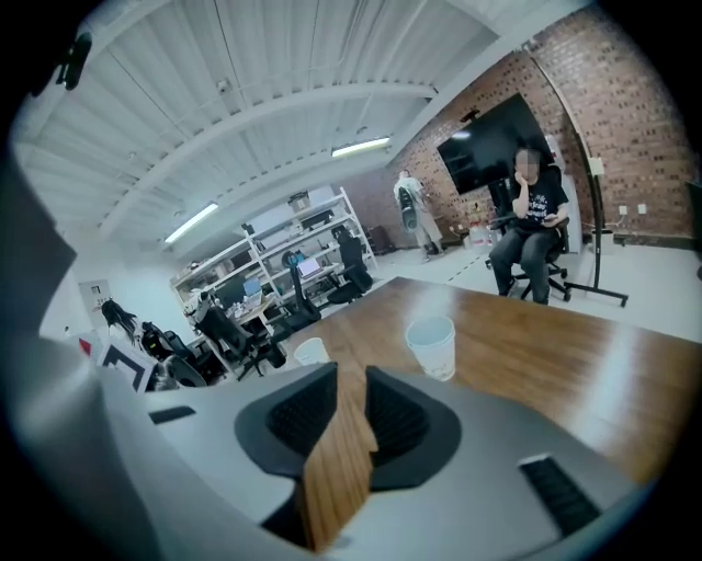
I'd like the distance from the camera to the spot at x=438, y=237.
A. 18.32 m B. 9.88 m C. 2.87 m D. 5.33 m
=> C.
distance from the spot at x=248, y=241 to the spot at x=438, y=237?
A. 1.62 m B. 3.50 m C. 7.56 m D. 0.75 m
=> B.
Tell me how far into the scene the spot at x=287, y=243 sits, measured from the camera.
A. 1.91 m B. 2.82 m C. 4.18 m
=> B.
Depth to the spot at x=248, y=241, please.
A. 2.67 m B. 1.89 m C. 3.76 m D. 1.34 m
=> A.
Which is the more distant of the spot at x=286, y=181 and the spot at x=346, y=290?
A. the spot at x=286, y=181 B. the spot at x=346, y=290
=> A.
